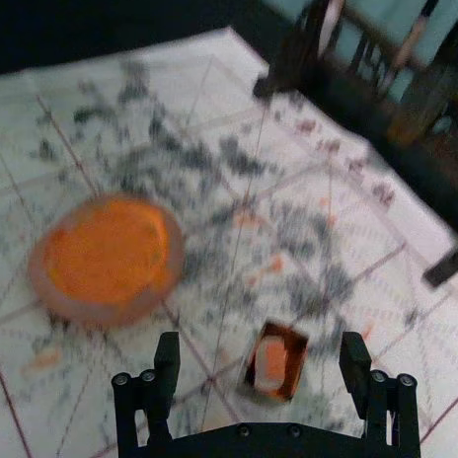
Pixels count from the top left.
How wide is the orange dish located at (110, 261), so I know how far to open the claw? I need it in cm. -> ~9.9 cm
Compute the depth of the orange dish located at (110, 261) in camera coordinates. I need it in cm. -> ~25.7 cm
